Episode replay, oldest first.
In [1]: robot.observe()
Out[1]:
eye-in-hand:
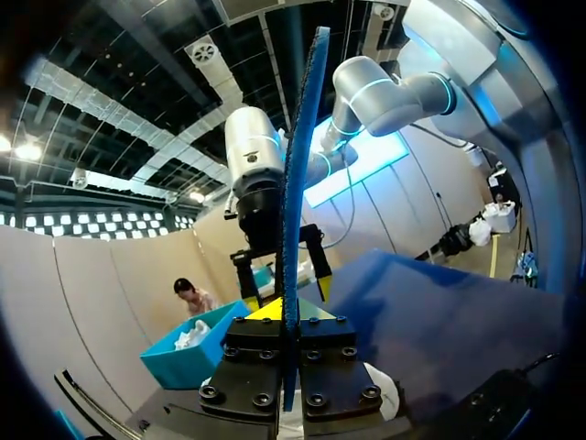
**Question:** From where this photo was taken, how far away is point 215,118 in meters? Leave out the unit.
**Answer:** 4.47

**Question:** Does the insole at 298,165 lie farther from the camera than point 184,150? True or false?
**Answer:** false

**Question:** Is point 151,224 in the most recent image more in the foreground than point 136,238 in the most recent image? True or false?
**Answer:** false

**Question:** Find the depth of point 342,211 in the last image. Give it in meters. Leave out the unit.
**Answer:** 2.12

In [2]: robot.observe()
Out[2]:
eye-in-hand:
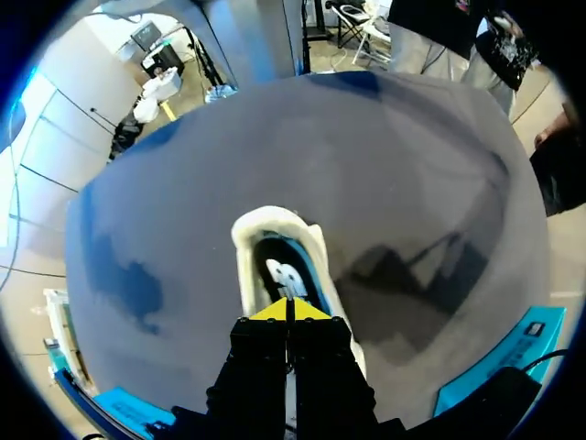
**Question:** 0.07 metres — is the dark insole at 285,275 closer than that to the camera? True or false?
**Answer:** false

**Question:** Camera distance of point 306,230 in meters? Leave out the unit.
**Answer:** 0.15

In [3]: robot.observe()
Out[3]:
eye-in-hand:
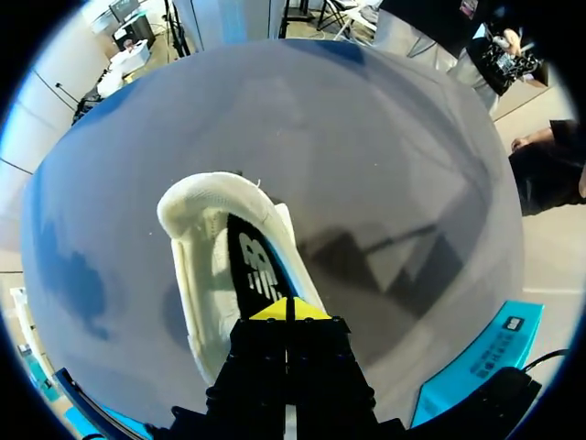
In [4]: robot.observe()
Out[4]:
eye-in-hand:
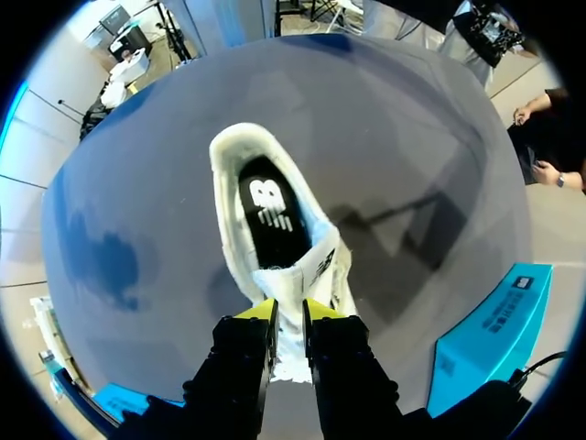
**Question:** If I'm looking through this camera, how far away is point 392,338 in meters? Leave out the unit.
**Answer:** 0.22

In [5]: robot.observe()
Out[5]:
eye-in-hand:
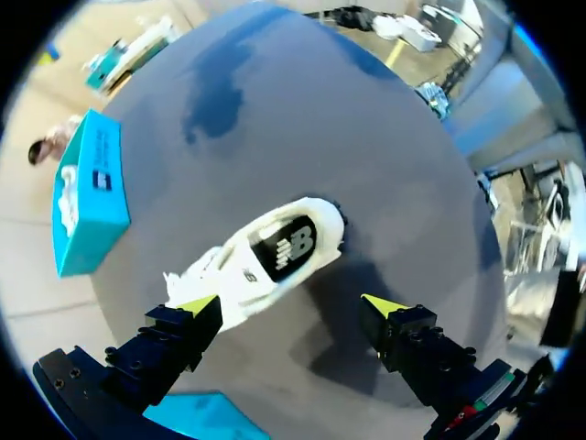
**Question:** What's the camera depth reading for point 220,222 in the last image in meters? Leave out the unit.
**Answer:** 0.28

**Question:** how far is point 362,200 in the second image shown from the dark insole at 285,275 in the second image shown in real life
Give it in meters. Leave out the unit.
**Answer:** 0.15

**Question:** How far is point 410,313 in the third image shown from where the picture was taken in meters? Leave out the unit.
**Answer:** 0.19

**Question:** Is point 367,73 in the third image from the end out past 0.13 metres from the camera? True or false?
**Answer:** true

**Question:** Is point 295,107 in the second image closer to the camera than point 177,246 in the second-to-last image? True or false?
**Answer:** false

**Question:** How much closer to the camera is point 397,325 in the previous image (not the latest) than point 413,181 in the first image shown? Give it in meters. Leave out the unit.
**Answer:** 1.75

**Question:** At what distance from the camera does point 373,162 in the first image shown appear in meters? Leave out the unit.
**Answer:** 1.49

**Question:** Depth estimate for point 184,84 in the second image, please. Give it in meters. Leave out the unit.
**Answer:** 1.54

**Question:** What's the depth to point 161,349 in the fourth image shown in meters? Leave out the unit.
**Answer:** 0.21

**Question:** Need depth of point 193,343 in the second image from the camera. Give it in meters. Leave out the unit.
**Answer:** 0.23

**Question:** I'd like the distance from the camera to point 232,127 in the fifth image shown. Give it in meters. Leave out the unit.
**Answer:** 0.30

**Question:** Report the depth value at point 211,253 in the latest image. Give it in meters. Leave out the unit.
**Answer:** 0.27

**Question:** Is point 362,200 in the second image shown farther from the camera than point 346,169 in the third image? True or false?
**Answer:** true

